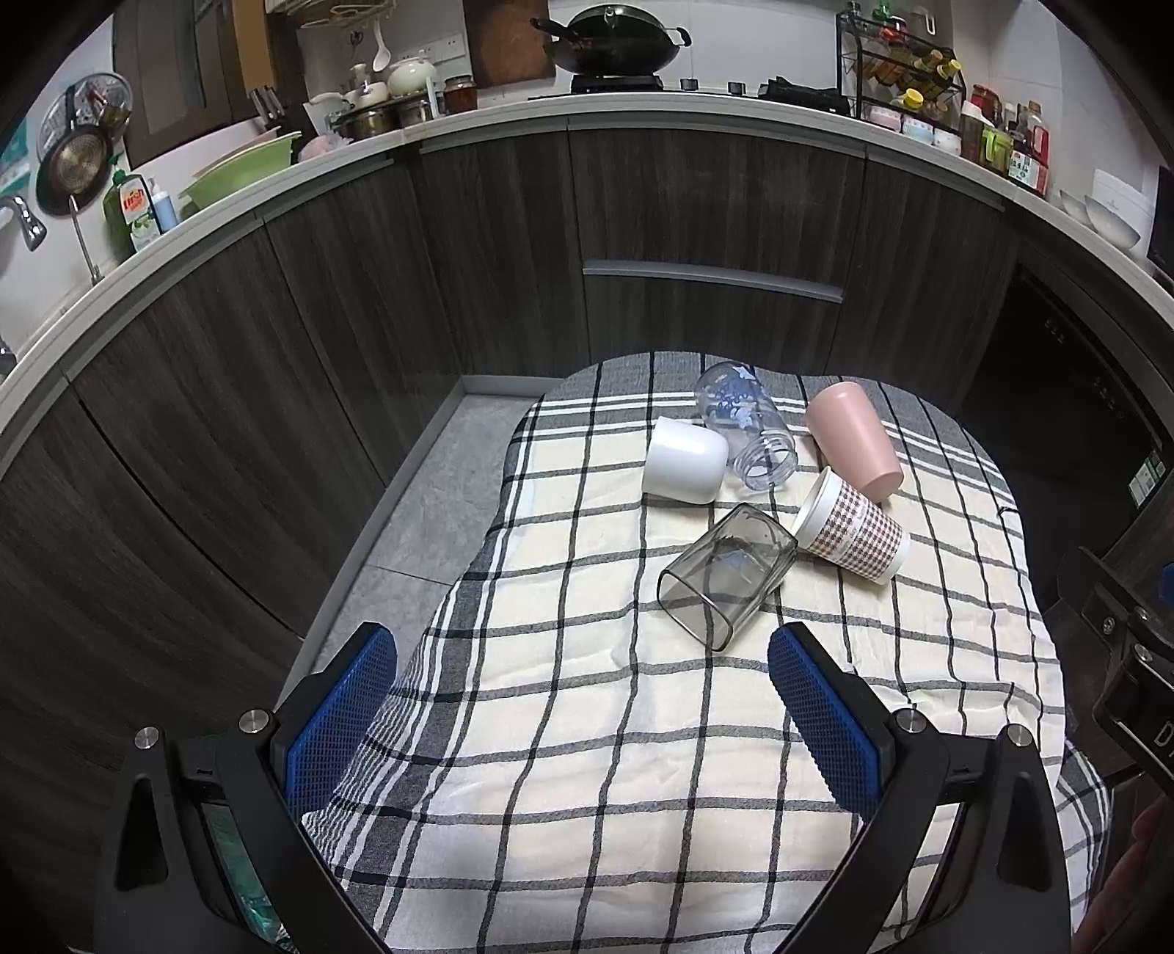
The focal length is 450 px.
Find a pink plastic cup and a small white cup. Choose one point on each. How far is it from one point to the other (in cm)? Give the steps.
Pink plastic cup: pixel (845, 425), depth: about 36.8 cm
Small white cup: pixel (687, 455), depth: about 35.7 cm
Offset in the image plane: about 16.5 cm
Depth offset = 36.8 - 35.7 = 1.1 cm
Straight-line distance = sqrt(offset in the image plane^2 + depth offset^2) = sqrt(16.5^2 + 1.1^2) = 16.5 cm
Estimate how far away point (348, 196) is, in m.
0.645
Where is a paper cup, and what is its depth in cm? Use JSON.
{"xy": [841, 525], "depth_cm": 30.4}
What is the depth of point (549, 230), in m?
0.873
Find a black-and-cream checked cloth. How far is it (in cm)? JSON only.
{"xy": [569, 776], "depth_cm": 25.7}
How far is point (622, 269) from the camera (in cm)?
91.4
